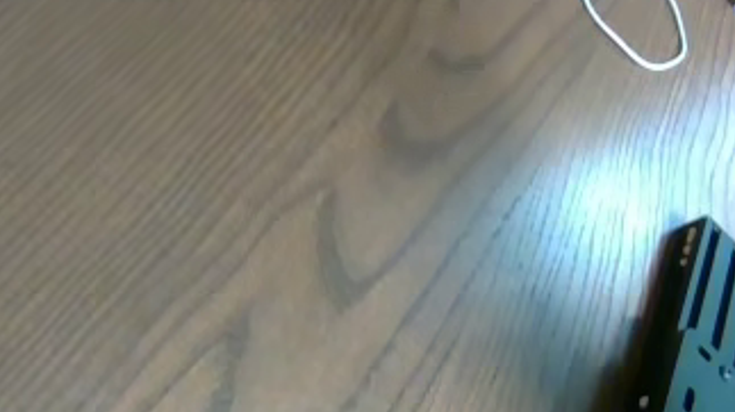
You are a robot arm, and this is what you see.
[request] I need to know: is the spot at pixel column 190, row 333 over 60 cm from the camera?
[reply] No.
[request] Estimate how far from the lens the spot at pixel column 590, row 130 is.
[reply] 51.7 cm.
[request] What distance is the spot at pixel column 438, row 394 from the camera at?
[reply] 36.0 cm.
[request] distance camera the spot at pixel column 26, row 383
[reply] 25.2 cm.
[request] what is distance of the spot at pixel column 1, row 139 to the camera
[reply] 28.4 cm.
